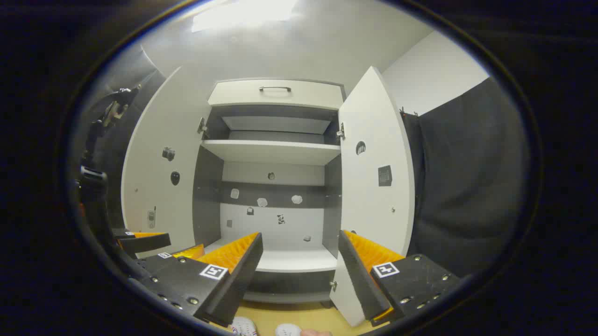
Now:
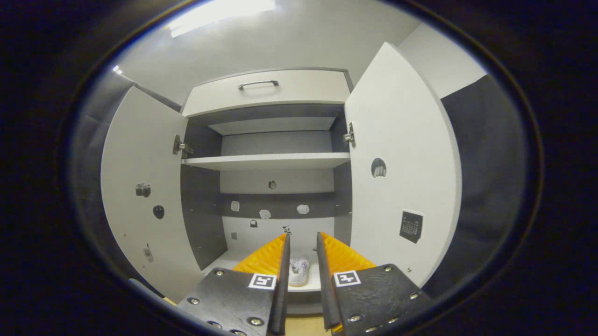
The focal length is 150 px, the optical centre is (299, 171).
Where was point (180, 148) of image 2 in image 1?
[202, 129]
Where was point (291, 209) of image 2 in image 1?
[286, 199]
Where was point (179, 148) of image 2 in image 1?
[201, 129]
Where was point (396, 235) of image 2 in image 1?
[377, 187]
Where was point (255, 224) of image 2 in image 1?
[251, 211]
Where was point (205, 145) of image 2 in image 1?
[217, 135]
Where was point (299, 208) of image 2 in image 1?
[293, 198]
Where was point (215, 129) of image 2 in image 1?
[227, 122]
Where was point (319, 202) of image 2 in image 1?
[311, 194]
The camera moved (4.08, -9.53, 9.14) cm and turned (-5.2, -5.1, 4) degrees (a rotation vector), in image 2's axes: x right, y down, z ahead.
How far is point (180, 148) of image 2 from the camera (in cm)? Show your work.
Match in image 1: (202, 129)
Lens distortion: too large to triangulate
Depth by eye ≈ 31.8 cm
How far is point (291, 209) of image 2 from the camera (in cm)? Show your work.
Match in image 1: (286, 199)
Lens distortion: too large to triangulate
Depth by eye ≈ 60.8 cm
